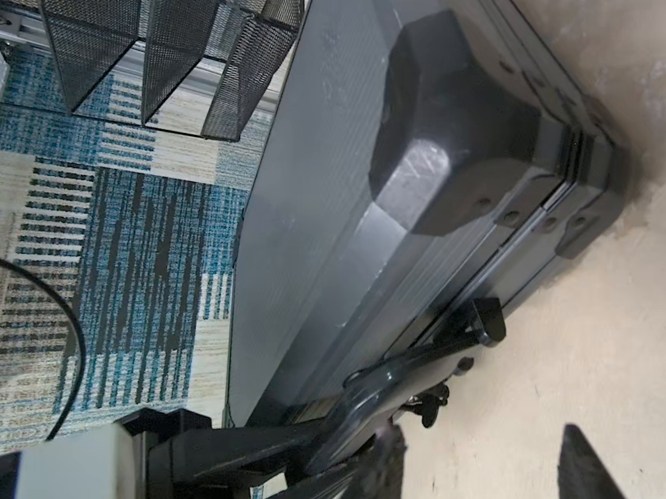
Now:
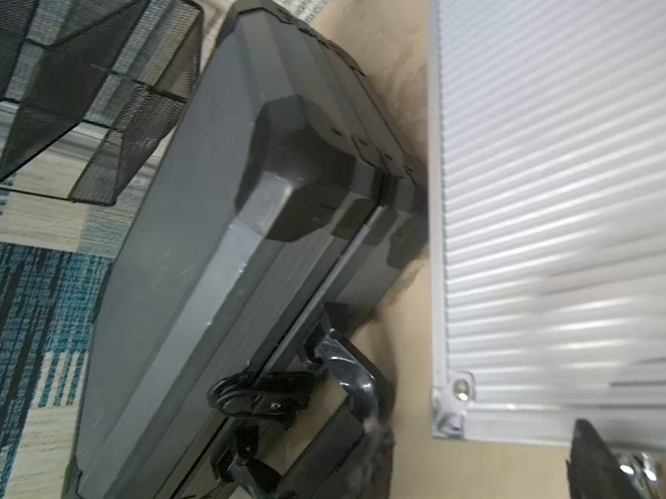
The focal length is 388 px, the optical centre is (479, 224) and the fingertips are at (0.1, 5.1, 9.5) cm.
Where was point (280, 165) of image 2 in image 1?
[434, 128]
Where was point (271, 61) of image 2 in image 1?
out of view
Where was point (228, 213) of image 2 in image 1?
[362, 191]
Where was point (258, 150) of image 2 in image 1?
[398, 102]
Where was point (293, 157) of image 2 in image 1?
[453, 115]
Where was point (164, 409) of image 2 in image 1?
[301, 399]
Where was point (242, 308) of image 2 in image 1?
[379, 308]
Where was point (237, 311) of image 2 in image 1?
[373, 311]
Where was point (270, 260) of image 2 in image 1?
[415, 258]
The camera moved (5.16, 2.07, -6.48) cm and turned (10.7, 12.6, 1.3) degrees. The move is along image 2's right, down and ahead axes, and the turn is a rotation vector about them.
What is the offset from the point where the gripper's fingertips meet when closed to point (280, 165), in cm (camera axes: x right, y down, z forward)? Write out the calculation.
Same point in image 1: (434, 128)
Lens distortion: small
Without the rotation = (434, 128) rotated by (-10.7, -12.6, -1.3) degrees = (345, 202)
Shift in x = 345 - 280 = 65 px
Pixels from centre = 345 - 479 = -134 px
Depth = (focal length * move right - pixels from centre * move ahead) / shift = (388 * 5.16 - (-134) * (-6.48)) / 65 = (2002.08 - 868.32) / 65 = 1133.76 / 65 = 17.4 cm
Right of the camera: about -9.0 cm
Down from the camera: about -2.5 cm
From the fingertips = (right, down, depth) - fingertips = (-9.0, -2.5, 17.4) - (0.1, 5.1, 9.5) = (-9.1, -7.6, 7.9) cm
Between the fingers? no
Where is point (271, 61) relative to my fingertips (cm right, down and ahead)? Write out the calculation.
Same point in image 1: out of view, so can't triangulate
Estimated depth: about 21.8 cm
Right of the camera: about -11.7 cm
Down from the camera: about -8.6 cm
From the fingertips = (right, down, depth) - fingertips = (-11.7, -8.6, 21.8) - (0.1, 5.1, 9.5) = (-11.8, -13.7, 12.3) cm
Between the fingers? no
